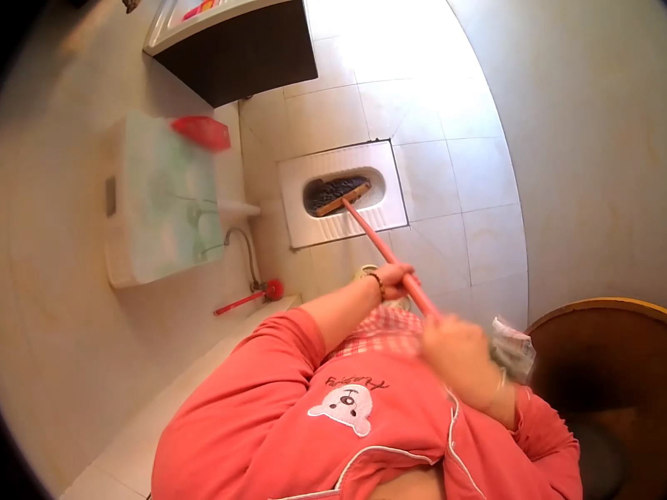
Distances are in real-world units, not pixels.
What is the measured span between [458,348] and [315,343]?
18.8 cm

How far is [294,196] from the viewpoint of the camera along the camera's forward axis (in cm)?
133.3

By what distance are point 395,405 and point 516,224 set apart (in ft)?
4.744

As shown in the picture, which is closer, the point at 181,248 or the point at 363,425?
the point at 363,425

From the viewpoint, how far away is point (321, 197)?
1.343 meters

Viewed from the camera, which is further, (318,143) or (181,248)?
(318,143)

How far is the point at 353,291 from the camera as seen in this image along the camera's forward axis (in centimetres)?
42.7

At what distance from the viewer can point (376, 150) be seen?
1255 millimetres

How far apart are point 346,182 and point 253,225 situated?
1.798 ft

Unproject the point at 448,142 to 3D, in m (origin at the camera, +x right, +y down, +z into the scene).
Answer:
(0.611, -0.587, 1.208)

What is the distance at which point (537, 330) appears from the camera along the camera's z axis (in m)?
0.939

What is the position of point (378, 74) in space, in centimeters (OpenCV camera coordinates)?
(22.8, -99.6, 119.3)

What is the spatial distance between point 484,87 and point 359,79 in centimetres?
77.0

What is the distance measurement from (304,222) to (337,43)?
1115mm

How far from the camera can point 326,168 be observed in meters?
1.293

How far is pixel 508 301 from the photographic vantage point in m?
1.240

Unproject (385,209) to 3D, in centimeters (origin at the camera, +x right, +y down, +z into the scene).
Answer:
(26.1, -20.5, 128.1)

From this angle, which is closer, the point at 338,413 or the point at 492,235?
the point at 338,413

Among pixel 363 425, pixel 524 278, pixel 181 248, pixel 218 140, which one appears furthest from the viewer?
pixel 524 278

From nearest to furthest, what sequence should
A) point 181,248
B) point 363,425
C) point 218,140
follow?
point 363,425 < point 181,248 < point 218,140

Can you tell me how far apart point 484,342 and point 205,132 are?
837 millimetres

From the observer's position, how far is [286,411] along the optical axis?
0.530 feet

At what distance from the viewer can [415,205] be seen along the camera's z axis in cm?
125.6
